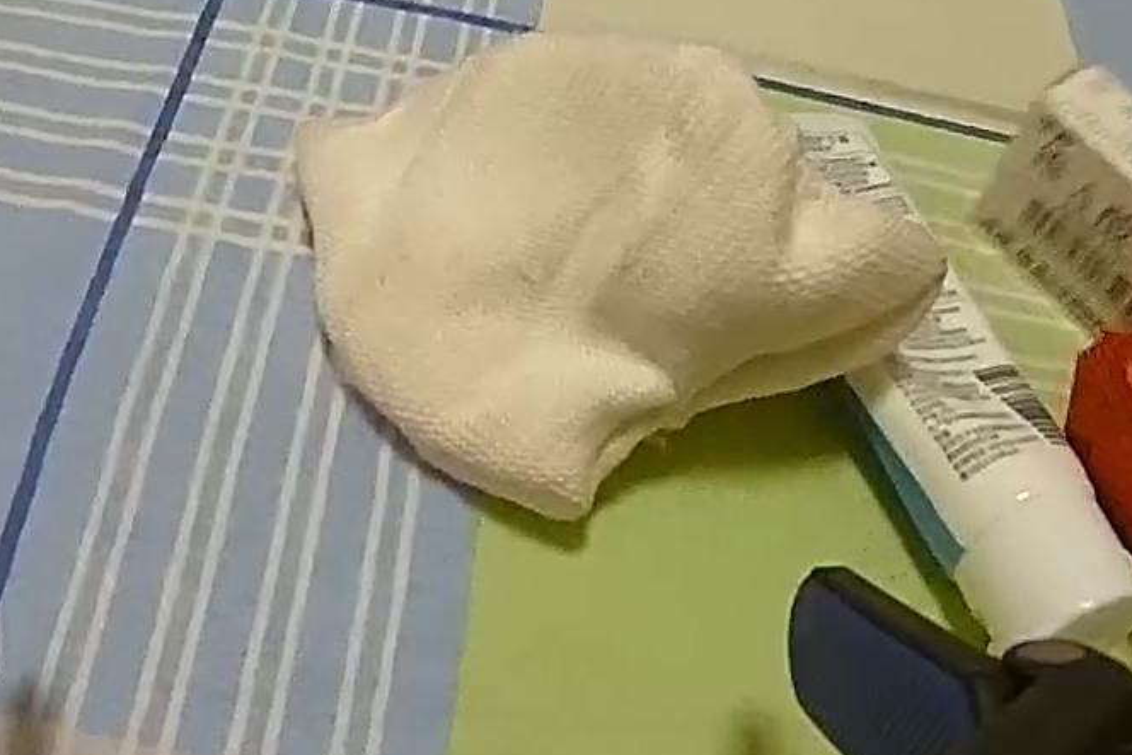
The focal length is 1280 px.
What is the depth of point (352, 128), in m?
0.225
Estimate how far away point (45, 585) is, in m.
0.187
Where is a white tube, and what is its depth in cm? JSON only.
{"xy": [964, 443], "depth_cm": 19.3}
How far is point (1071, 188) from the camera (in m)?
0.221
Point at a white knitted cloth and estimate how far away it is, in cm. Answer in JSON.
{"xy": [577, 242], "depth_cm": 19.1}
